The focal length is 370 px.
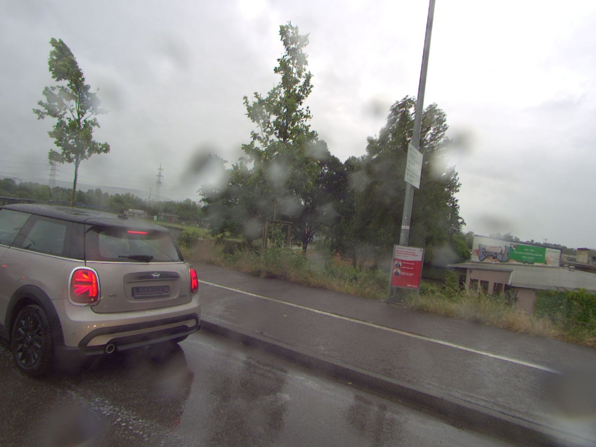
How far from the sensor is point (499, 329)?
6.88 metres

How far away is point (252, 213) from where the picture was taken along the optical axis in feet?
152

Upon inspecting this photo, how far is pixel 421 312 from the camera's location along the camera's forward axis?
7.39m

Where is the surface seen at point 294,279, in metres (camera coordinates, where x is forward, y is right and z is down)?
(9.33, -0.09, 1.39)

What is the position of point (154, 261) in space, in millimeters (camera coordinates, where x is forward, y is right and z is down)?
(3693, -1448, 368)

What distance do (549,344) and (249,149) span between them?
779cm

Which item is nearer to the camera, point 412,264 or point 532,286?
point 412,264

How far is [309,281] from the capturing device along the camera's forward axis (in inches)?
356

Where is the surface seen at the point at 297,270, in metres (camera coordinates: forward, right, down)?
(9.25, -0.01, 1.16)

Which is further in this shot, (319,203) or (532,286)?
(319,203)

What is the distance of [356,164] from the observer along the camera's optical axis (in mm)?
40454

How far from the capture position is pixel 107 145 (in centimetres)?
1691

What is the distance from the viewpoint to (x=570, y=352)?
585 cm

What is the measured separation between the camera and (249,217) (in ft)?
154

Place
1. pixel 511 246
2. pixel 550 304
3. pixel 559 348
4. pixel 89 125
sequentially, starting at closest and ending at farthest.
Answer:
1. pixel 559 348
2. pixel 550 304
3. pixel 89 125
4. pixel 511 246

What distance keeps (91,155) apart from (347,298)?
15585 mm

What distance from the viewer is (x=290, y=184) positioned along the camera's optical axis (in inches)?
440

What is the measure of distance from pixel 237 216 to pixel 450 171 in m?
22.4

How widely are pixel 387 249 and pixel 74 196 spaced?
2496cm

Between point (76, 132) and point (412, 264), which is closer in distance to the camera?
point (412, 264)

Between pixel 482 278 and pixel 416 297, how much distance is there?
30929 mm

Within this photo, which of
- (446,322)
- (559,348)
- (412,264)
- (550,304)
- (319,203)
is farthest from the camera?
(319,203)

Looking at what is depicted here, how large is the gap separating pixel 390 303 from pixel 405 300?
349 millimetres
